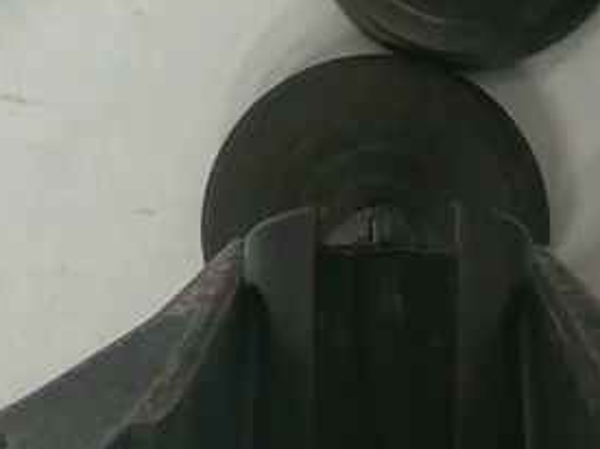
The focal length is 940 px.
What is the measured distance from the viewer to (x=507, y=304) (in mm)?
128

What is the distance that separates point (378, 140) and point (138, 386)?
0.707 feet

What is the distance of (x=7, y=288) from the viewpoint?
337 millimetres

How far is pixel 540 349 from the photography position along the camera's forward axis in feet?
0.39

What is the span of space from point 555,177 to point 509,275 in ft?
0.63

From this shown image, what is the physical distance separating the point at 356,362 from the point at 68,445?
2.27 inches

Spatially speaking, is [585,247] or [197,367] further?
[585,247]

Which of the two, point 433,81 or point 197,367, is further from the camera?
point 433,81

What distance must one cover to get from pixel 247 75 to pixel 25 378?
0.423 feet

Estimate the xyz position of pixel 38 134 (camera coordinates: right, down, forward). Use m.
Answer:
(-0.089, -0.032, 0.332)

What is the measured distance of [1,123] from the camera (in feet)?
1.10

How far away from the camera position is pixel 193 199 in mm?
326

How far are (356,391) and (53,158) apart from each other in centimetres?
22.8

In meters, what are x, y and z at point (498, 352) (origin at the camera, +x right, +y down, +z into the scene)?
(0.027, 0.017, 0.125)

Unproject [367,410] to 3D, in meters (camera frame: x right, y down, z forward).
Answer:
(0.009, 0.025, 0.128)

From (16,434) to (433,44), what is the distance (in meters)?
0.24

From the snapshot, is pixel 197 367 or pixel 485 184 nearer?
pixel 197 367

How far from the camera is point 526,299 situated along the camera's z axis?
0.417ft

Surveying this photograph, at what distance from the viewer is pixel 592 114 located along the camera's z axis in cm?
30.7

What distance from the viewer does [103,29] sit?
0.33 meters

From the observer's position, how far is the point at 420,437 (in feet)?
0.42
